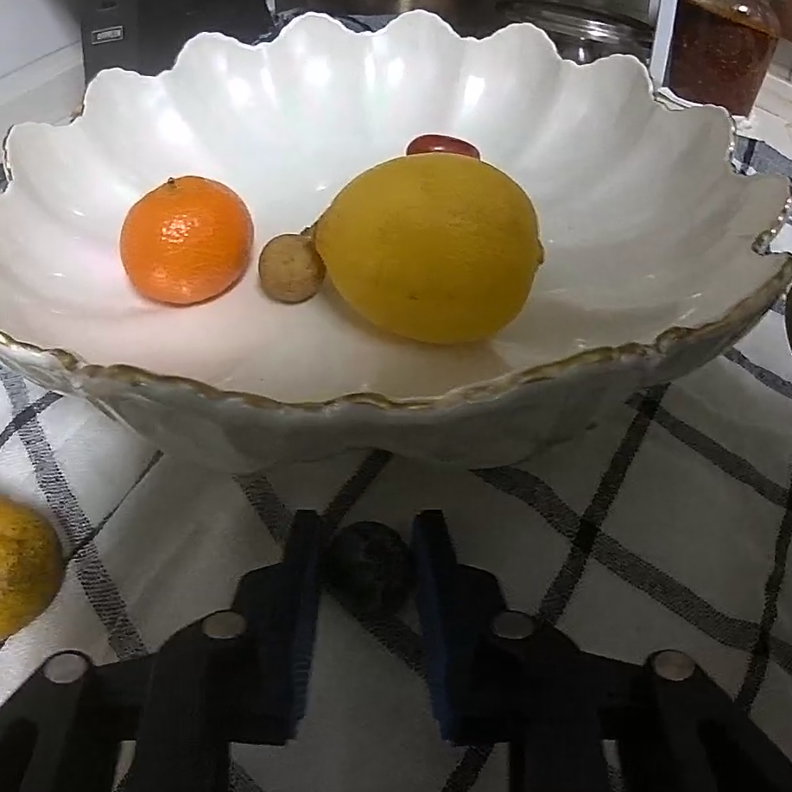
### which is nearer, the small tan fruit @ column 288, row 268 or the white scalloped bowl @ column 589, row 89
the small tan fruit

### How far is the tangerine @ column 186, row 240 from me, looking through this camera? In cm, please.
15.8 cm

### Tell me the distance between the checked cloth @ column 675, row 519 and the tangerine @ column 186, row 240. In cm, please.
17.0 cm

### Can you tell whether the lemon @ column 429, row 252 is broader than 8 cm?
no

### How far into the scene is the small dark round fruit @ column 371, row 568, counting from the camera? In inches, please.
4.4 in

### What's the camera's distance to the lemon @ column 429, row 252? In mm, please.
128 mm

